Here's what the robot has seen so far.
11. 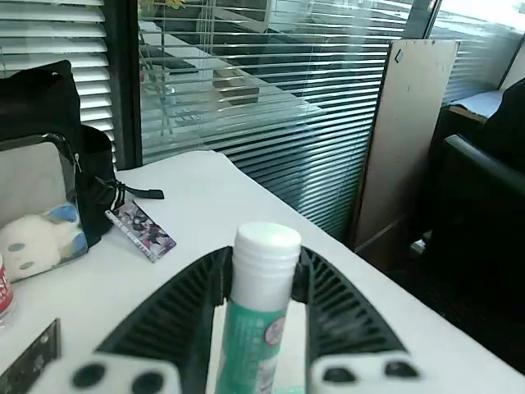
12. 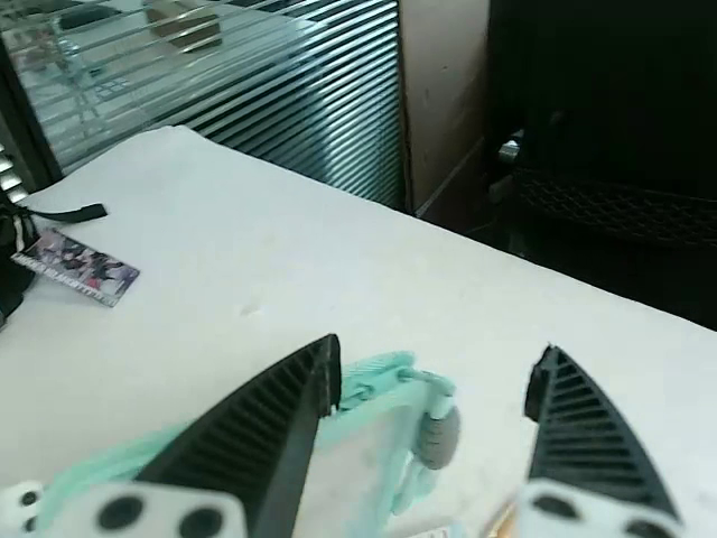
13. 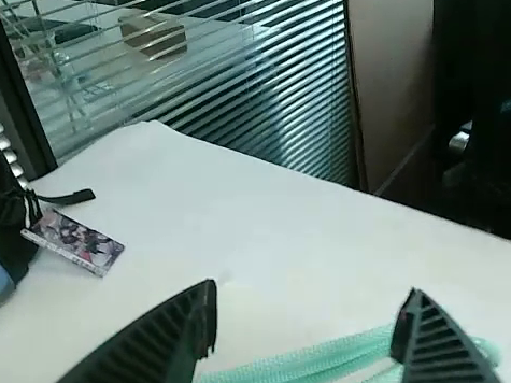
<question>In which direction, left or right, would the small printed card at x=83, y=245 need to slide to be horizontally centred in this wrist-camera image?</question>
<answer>right</answer>
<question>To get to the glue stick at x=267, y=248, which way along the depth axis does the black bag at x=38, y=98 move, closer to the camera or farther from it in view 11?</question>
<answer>closer</answer>
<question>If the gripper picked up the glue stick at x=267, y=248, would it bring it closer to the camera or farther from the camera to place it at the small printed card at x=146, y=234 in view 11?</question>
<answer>farther</answer>
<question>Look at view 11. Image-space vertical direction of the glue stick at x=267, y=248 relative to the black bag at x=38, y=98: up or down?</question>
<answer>down</answer>
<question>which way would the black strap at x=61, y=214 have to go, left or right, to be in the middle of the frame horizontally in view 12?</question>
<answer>right</answer>
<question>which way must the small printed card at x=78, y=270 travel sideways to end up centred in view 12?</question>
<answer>right</answer>
